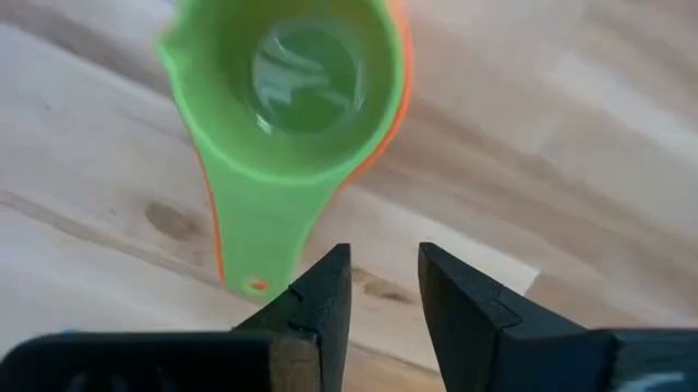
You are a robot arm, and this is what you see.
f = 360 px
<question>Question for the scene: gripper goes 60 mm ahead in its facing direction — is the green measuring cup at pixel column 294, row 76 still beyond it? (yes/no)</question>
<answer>yes</answer>
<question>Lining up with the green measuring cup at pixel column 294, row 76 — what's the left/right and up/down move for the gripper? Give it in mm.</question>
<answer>left by 40 mm; up by 51 mm</answer>
